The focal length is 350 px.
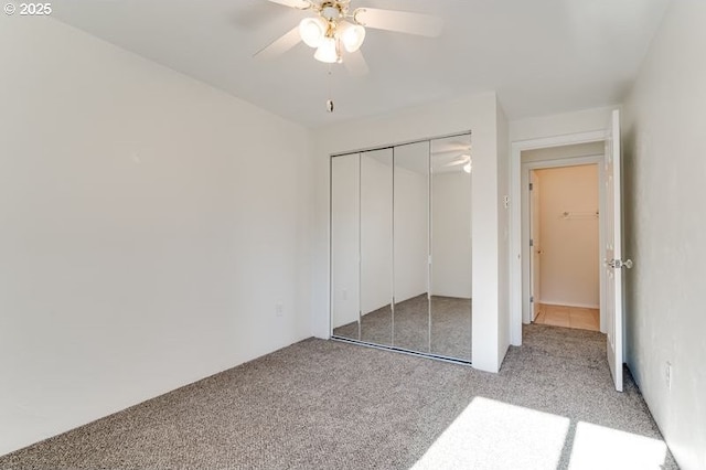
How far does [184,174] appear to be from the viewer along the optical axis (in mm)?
2598

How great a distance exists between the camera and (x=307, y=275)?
3.84 metres

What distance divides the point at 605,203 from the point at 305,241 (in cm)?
334

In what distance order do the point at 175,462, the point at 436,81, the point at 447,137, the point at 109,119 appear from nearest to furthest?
the point at 175,462 → the point at 109,119 → the point at 436,81 → the point at 447,137

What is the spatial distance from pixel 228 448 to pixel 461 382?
5.58 feet

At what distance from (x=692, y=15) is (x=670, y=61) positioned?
358mm

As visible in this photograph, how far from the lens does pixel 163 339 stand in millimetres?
2455

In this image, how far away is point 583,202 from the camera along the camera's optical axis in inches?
210

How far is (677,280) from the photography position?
1.72m

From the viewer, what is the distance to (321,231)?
3863mm

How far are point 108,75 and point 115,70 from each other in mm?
59

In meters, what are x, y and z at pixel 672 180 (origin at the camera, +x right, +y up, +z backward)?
(1.65, 0.28, -1.80)

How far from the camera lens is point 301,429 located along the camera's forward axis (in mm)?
2006

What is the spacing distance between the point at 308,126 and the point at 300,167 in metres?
0.47

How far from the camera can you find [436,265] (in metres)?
3.30

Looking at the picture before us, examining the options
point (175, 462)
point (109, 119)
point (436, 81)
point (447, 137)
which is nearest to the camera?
point (175, 462)

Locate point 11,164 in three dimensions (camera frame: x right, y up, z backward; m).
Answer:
(-1.76, 0.36, -1.79)

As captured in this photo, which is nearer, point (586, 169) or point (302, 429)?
point (302, 429)

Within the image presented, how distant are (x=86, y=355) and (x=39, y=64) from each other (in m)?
1.65

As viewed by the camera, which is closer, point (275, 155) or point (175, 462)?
point (175, 462)

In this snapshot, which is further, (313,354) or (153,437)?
(313,354)

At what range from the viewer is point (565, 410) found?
7.23 ft

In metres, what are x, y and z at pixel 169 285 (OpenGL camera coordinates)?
(-1.31, -0.36, -2.49)
